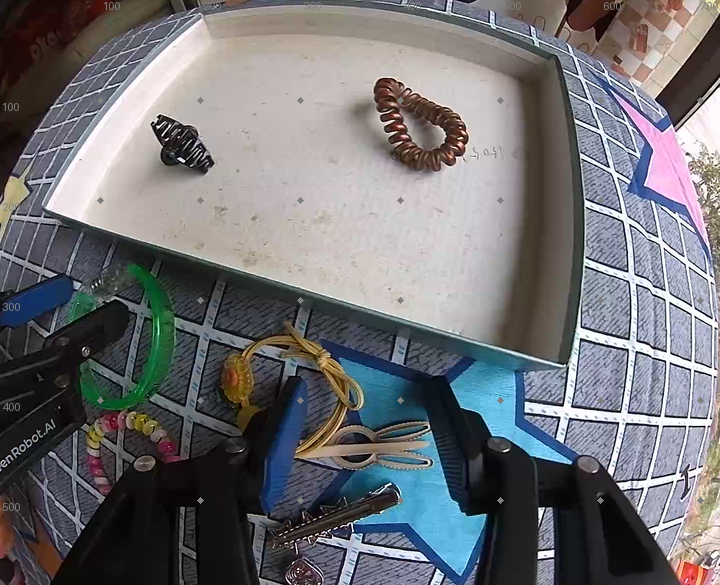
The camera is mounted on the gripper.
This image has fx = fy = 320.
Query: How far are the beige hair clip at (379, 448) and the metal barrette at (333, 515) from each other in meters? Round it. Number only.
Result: 0.04
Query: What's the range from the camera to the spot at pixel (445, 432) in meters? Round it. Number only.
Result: 0.09
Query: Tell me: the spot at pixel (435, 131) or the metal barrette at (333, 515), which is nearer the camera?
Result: metal barrette at (333, 515)
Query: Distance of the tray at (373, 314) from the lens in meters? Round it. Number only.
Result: 0.10
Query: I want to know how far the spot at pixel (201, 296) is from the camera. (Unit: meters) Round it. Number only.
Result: 0.14
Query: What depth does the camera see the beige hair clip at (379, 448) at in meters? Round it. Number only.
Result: 0.12
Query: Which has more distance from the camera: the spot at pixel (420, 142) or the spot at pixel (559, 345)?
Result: spot at pixel (420, 142)
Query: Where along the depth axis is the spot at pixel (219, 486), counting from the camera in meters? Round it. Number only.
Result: 0.06
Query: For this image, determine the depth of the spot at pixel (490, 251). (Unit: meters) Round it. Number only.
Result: 0.14
